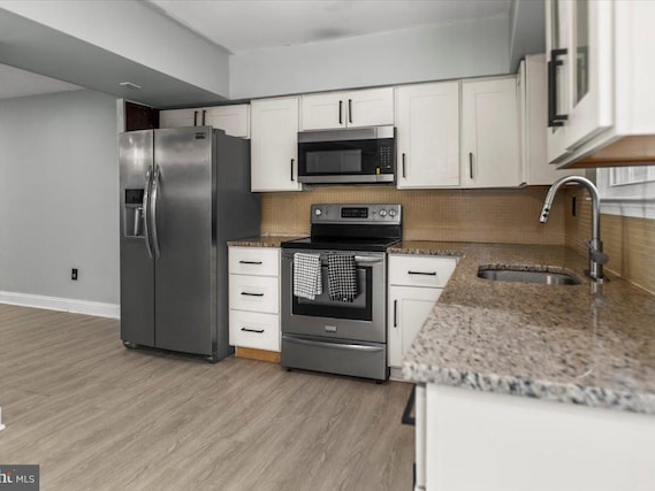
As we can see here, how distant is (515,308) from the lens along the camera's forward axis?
1146 millimetres

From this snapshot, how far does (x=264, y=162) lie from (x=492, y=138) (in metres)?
1.76

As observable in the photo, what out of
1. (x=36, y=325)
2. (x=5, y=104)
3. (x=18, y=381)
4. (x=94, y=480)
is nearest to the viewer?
(x=94, y=480)

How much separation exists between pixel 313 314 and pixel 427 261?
88cm

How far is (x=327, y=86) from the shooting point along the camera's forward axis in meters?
3.40

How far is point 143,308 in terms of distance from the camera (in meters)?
3.55

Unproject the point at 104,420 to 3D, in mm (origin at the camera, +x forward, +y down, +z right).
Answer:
(2429, 955, -1218)

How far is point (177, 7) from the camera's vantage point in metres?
2.82

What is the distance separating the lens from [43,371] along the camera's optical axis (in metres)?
3.15

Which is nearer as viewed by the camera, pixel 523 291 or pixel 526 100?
pixel 523 291

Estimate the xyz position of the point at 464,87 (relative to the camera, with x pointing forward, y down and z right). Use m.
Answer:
(3.08, -1.09, 0.95)

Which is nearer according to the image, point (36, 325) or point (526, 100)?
point (526, 100)

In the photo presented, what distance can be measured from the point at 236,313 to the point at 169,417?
3.64 feet

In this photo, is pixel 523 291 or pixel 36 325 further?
pixel 36 325

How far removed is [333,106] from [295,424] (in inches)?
89.4

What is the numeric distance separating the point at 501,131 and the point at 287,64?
5.62ft

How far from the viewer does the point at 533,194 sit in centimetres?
321

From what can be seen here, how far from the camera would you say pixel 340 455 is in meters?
2.09

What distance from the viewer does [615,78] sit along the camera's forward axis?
704 mm

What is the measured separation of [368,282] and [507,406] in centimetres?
230

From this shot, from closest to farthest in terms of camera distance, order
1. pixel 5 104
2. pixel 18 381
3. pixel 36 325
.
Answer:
pixel 18 381
pixel 36 325
pixel 5 104

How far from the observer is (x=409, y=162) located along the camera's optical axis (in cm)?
322

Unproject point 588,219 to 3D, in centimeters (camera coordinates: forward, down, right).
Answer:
(228, -14, 134)
